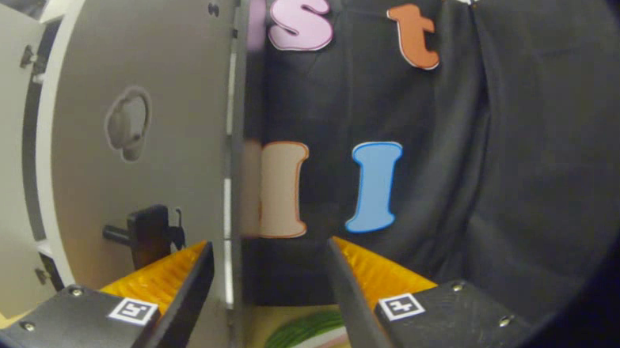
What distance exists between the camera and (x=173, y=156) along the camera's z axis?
17.6 centimetres

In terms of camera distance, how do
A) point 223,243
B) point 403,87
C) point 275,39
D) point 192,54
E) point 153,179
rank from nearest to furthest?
point 153,179 → point 192,54 → point 223,243 → point 275,39 → point 403,87

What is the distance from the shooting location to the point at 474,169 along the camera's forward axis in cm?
74.9

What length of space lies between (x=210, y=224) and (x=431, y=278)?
35.13 inches

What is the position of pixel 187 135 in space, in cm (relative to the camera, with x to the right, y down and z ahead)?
(-10.5, -3.6, 19.8)

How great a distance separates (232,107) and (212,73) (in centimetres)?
6.6

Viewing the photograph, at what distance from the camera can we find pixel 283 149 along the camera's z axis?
0.652m

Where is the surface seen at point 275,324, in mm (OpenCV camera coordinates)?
(-80, 572, 699)

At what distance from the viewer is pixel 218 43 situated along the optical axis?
0.241 m

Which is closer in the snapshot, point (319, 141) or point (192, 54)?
point (192, 54)

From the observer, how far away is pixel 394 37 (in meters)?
0.669

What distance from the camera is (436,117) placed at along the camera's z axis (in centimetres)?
71.9

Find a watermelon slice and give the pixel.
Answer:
(304, 335)

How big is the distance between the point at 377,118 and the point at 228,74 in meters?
0.500

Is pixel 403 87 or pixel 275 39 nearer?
pixel 275 39

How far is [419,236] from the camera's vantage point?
2.516ft

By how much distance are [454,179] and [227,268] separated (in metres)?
0.728

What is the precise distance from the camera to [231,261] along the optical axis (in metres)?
0.324
